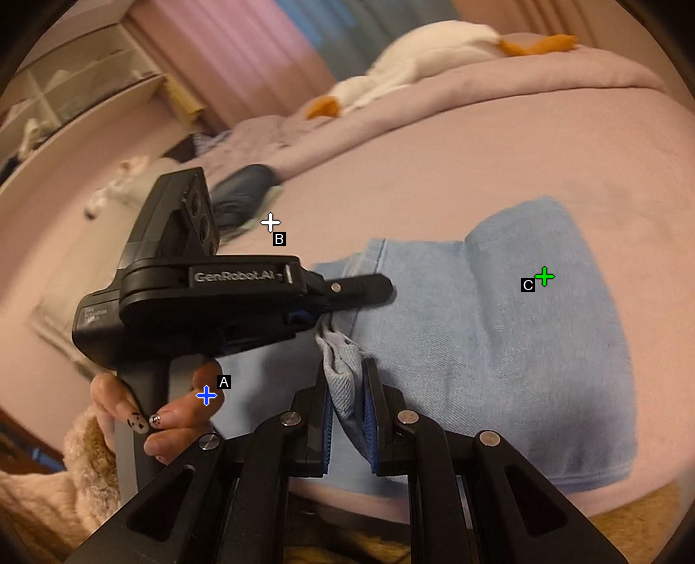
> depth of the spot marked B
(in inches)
22.0 in
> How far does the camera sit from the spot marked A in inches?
4.3 in
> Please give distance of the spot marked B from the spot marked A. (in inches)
19.9 in
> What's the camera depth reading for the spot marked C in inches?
4.6 in
